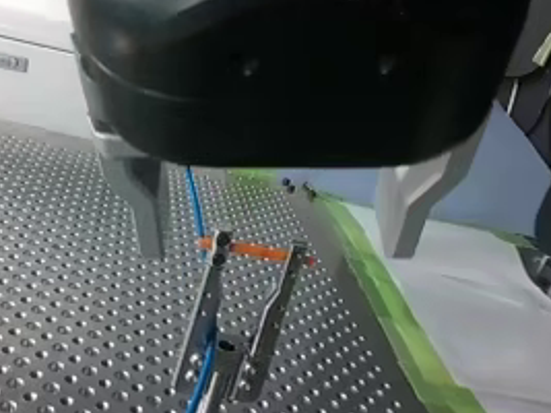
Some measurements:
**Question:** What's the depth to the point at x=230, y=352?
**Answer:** approximately 218mm

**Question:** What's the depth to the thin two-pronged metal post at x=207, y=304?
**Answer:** approximately 208mm

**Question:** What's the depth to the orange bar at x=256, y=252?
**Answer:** approximately 207mm

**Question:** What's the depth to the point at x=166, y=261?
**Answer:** approximately 545mm

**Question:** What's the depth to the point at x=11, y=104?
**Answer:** approximately 1191mm

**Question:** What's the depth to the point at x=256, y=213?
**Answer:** approximately 728mm

